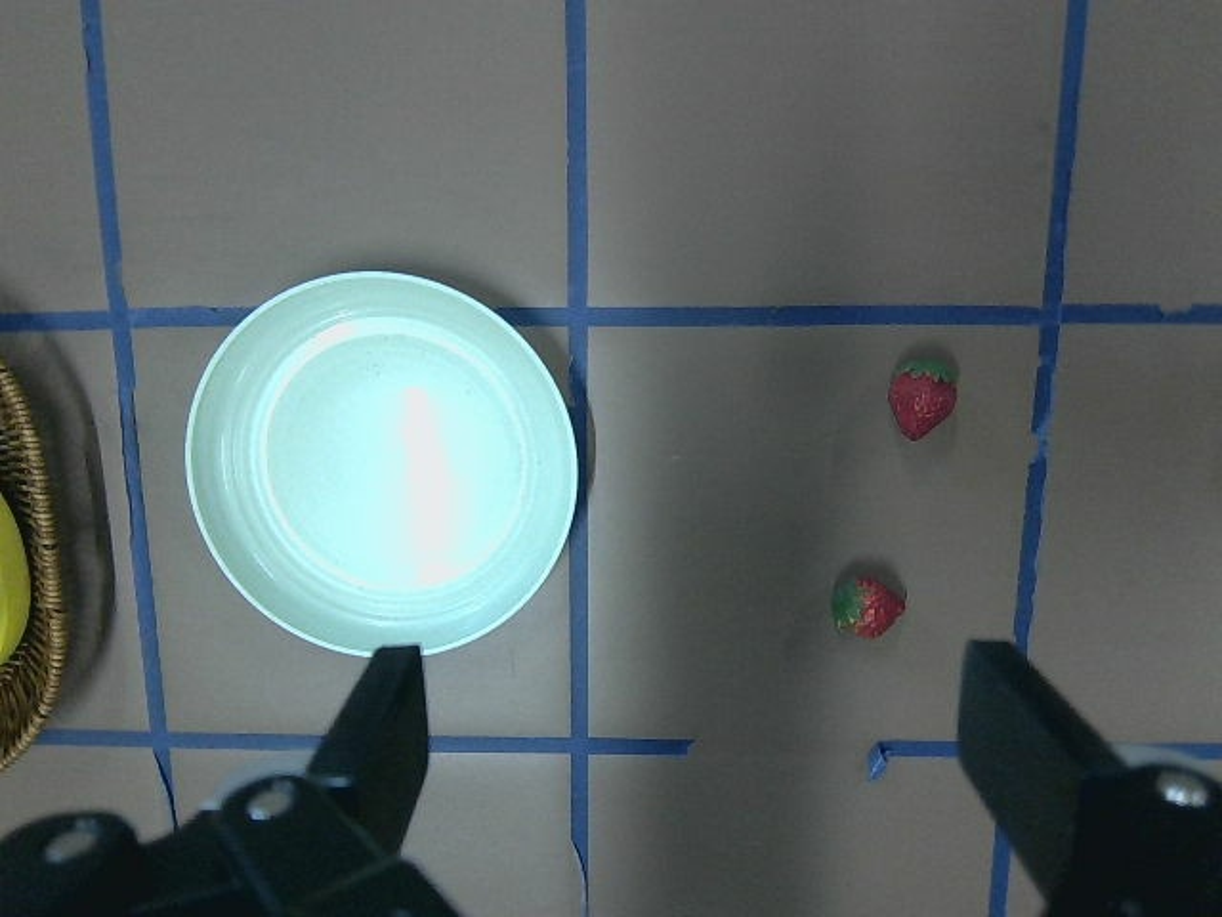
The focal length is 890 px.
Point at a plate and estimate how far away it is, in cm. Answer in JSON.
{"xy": [382, 459], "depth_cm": 46.6}
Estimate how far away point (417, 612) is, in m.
0.48
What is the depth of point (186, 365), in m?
0.47
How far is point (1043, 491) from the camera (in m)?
0.47
